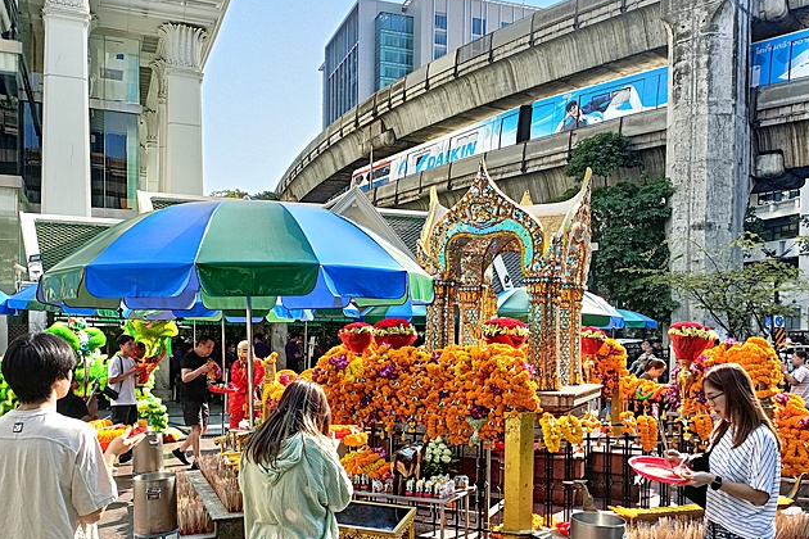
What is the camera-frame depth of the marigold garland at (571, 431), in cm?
568.0
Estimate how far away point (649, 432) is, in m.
7.117
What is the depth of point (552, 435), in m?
5.668
